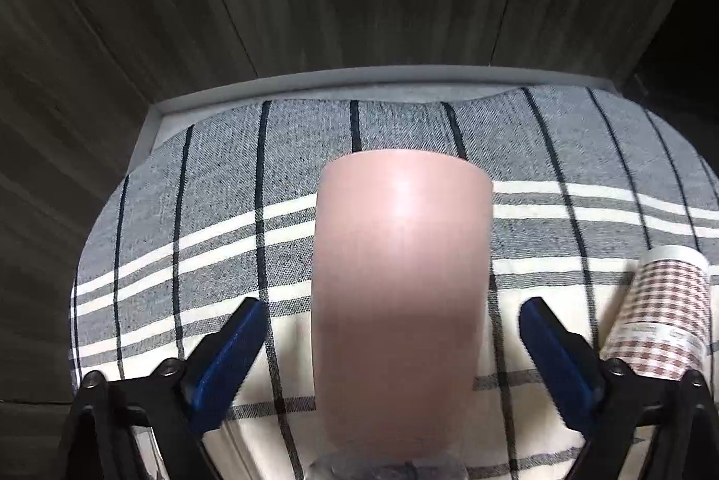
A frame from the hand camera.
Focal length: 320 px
(1) Which way would a fan aimed from the pink cylindrical cup at pixel (x=403, y=222) at the patterned paper cup at pixel (x=644, y=331) push the air, right or left as seen by the camera?
Solution: right
(2) Would a hand coming straight in from the left edge of the frame pass the pink cylindrical cup at pixel (x=403, y=222)'s horizontal position before reaching the patterned paper cup at pixel (x=644, y=331)'s?
Solution: yes
(3) Moving your eyes upward from the bottom of the picture, which do you hit first: the pink cylindrical cup at pixel (x=403, y=222) or the patterned paper cup at pixel (x=644, y=331)?
Solution: the patterned paper cup
